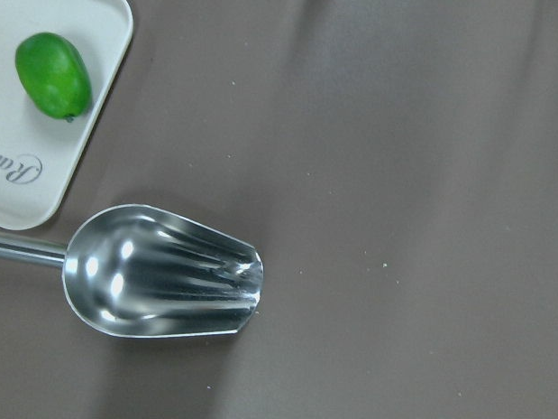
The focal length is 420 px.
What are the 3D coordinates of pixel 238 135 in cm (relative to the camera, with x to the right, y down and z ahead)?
(-3.5, -6.4, 36.0)

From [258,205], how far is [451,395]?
0.735ft

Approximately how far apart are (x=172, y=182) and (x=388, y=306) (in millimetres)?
210

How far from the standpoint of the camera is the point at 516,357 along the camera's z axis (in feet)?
1.135

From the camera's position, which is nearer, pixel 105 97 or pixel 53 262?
pixel 53 262

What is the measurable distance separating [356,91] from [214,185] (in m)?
0.148

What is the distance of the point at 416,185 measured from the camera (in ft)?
1.172

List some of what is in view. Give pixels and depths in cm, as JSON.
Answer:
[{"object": "steel scoop", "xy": [161, 272], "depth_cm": 33.5}]

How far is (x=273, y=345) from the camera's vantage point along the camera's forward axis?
34.6 cm

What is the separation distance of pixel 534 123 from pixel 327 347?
263mm

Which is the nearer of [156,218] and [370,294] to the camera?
[156,218]

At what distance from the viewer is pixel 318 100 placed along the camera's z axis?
36.3 centimetres

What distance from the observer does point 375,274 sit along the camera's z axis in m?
0.351

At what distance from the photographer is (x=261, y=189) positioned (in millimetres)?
357

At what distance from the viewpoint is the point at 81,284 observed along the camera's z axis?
0.311m

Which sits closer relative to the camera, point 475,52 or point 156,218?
point 156,218

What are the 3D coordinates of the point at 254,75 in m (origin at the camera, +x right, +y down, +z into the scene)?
(-0.021, -0.117, 0.364)

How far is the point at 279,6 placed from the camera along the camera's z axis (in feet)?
1.211
